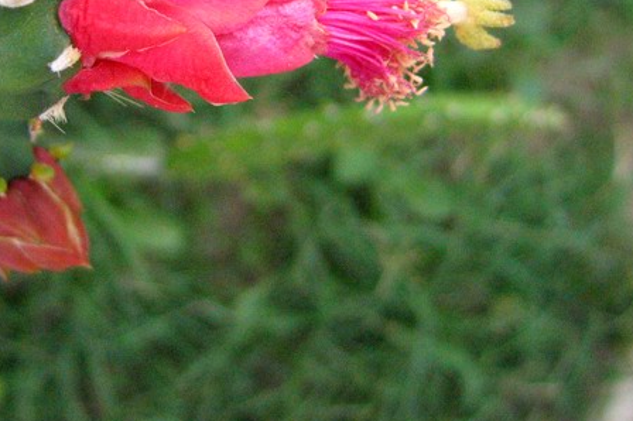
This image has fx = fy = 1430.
[request] Estimate the depth separation of the spot at pixel [23, 219] relative to the pink cactus flower @ [242, 4].
[1] 31 millimetres
[2] 49 millimetres
[reply] [1]
[request] What distance is there between the pink cactus flower @ [242, 4] and the spot at pixel [98, 45]? Measure in mm.
[reply] 19 millimetres.
[request] Please identify which of the spot at pixel [134, 21] and the spot at pixel [30, 187] is nearest the camera.
[1] the spot at pixel [30, 187]
[2] the spot at pixel [134, 21]
[reply] [2]
